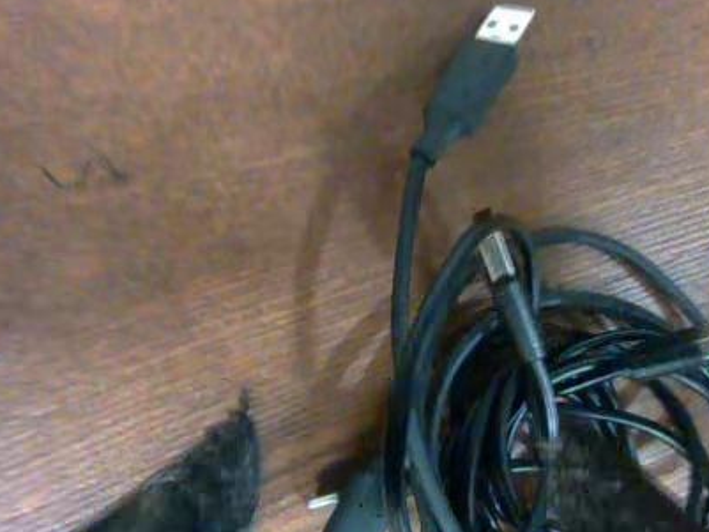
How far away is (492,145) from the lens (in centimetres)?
14.9

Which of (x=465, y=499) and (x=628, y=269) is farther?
(x=628, y=269)

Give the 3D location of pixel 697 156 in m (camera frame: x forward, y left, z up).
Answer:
(0.161, -0.103, 0.033)

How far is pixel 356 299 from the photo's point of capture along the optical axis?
0.144 metres

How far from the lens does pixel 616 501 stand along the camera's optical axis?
0.069 meters

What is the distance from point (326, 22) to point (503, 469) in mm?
115

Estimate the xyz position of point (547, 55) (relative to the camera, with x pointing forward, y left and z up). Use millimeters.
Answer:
(151, -53, 58)

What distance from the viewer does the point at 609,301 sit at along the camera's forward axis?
0.498ft

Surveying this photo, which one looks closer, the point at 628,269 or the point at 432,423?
the point at 432,423

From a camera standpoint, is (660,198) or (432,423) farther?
(660,198)

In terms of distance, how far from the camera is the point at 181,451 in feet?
0.453

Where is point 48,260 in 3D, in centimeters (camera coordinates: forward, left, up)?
(13.1, 6.5, 0.1)

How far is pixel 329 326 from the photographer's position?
143 mm

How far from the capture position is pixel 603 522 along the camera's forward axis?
73 mm

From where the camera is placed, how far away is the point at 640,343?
0.147 meters

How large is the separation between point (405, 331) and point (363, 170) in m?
0.041

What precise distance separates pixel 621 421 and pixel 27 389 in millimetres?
143

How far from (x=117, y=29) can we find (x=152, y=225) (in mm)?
44

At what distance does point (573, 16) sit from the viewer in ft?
0.497

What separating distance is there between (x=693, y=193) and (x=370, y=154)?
0.100 metres

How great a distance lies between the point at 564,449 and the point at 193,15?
4.75 inches
